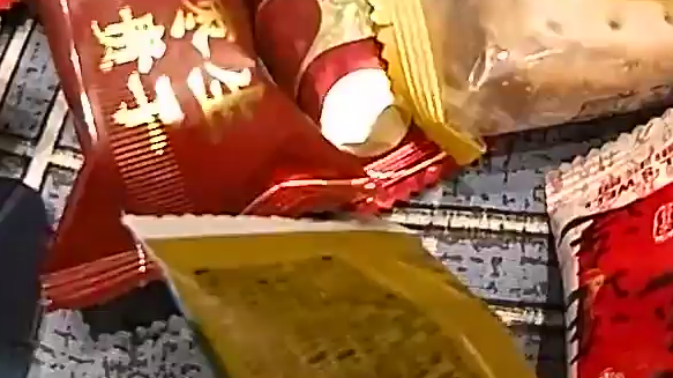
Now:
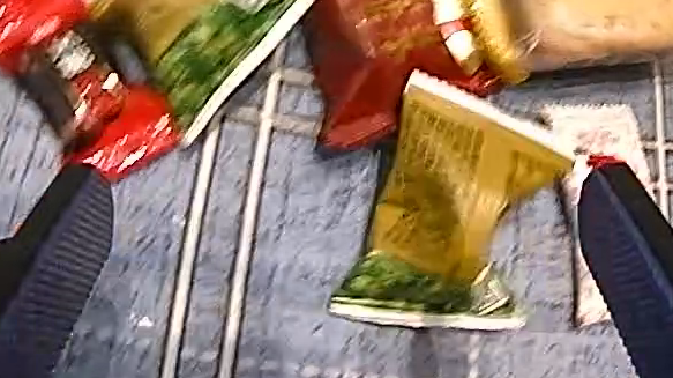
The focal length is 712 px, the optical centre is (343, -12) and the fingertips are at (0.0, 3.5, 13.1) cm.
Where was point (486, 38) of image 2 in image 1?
[401, 78]
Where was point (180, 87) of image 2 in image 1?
out of view
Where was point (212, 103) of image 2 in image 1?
out of view
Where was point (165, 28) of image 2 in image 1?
out of view
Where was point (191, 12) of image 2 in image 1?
out of view
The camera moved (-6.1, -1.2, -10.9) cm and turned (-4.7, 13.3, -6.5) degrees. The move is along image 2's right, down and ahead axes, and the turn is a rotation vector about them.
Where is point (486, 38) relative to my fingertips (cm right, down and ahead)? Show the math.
In image 1: (401, 78)
Lens distortion: small
With the camera's turn undone = (401, 78) rotated by (4.7, -13.3, 6.5) degrees = (228, 16)
Parallax in x = 228 - 486 = -258 px
Pixels from centre = 228 - 343 = -115 px
Depth = (focal length · move right - pixels from centre · move ahead) / parallax = (712 · (-6.1) - (-115) · (-10.9)) / (-258) = (-4343.2 - 1253.5) / (-258) = -5596.7 / (-258) = 21.7 cm
Right of the camera = (x - centre x) · depth / focal length = (486 - 343) · 21.7 / 712 = 4.4 cm
Down from the camera = (y - centre y) · depth / focal length = (38 - (-12)) · 21.7 / 712 = 1.5 cm
From the fingertips = (right, down, depth) - fingertips = (4.4, 1.5, 21.7) - (0.0, 3.5, 13.1) = (4.4, -2.0, 8.6) cm
Between the fingers? no
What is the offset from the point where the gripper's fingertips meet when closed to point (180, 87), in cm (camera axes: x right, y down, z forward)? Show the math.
In image 1: out of view, so can't triangulate
Depth by eye ≈ 18.3 cm
Right of the camera = (x - centre x) · depth / focal length = (180 - 343) · 18.3 / 712 = -4.2 cm
Down from the camera = (y - centre y) · depth / focal length = (87 - (-12)) · 18.3 / 712 = 2.5 cm
From the fingertips = (right, down, depth) - fingertips = (-4.2, 2.5, 18.3) - (0.0, 3.5, 13.1) = (-4.2, -1.0, 5.2) cm
Between the fingers? no
